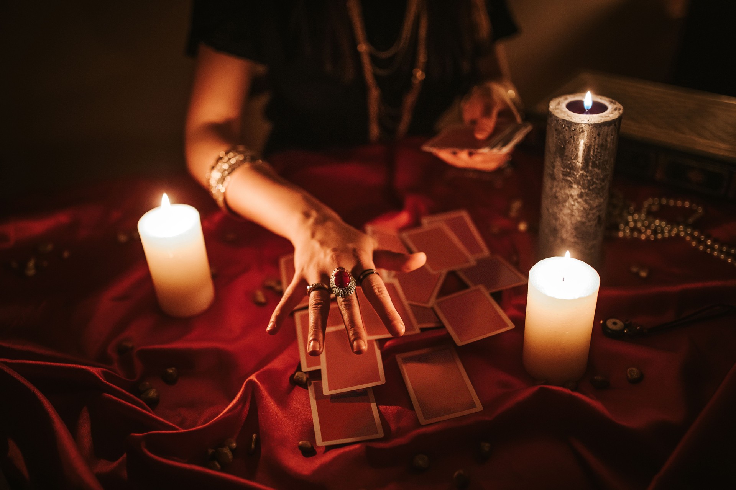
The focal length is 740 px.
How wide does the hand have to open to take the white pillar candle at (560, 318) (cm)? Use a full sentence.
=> Measured across, the white pillar candle at (560, 318) comes to 6.7 cm.
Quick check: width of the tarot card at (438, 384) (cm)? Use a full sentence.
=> Measured across, the tarot card at (438, 384) comes to 6.7 cm.
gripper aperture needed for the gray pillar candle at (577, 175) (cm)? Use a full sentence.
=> The real-world width of the gray pillar candle at (577, 175) is close to 7.2 cm.
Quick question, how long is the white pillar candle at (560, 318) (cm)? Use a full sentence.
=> The estimate for the length of the white pillar candle at (560, 318) is 13.3 cm.
